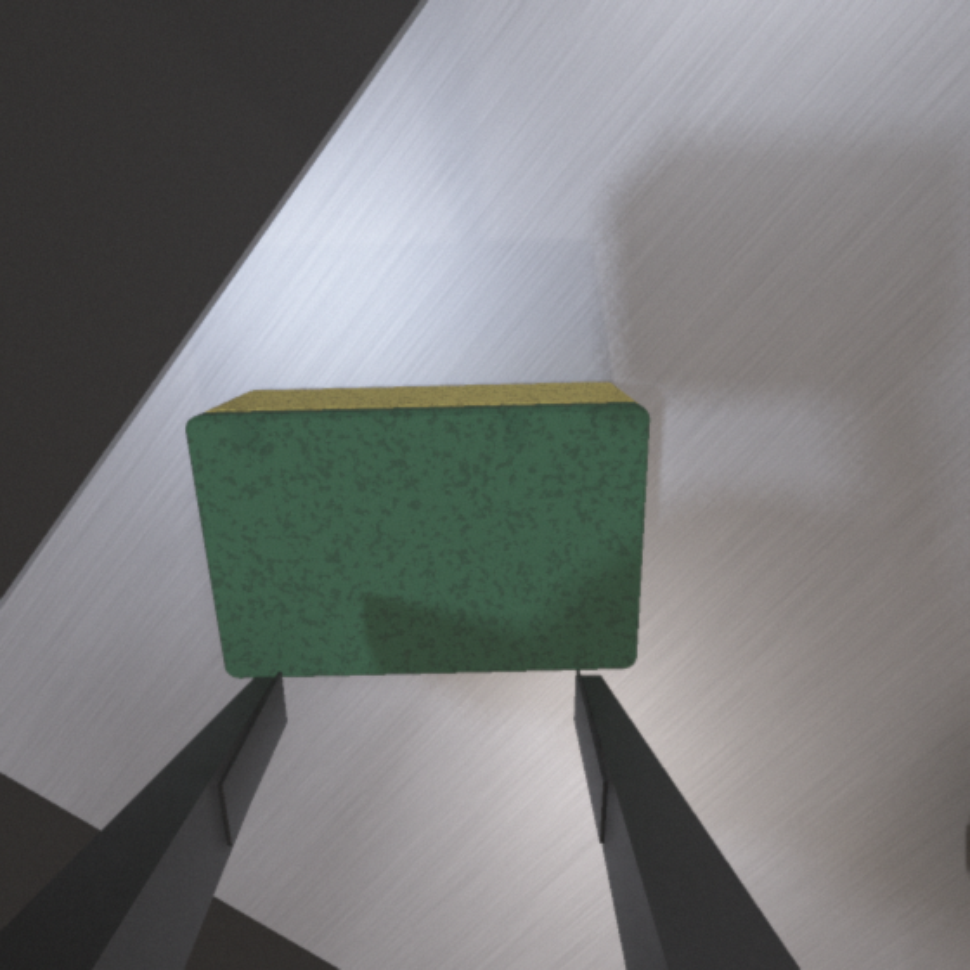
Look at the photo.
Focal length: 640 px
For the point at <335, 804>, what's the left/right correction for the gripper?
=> 1.5 inches to the left
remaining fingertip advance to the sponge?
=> 1.5 inches
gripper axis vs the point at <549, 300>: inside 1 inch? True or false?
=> False
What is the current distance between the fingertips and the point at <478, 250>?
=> 4.1 inches
